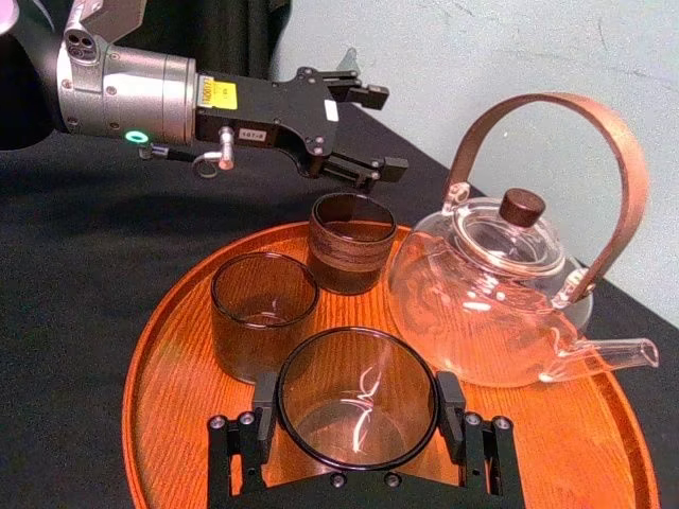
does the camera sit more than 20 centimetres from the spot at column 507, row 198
Yes

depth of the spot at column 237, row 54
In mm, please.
869 millimetres

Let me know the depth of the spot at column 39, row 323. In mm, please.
284 millimetres

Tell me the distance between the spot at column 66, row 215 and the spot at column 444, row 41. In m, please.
0.492 metres

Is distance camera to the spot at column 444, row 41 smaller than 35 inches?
Yes

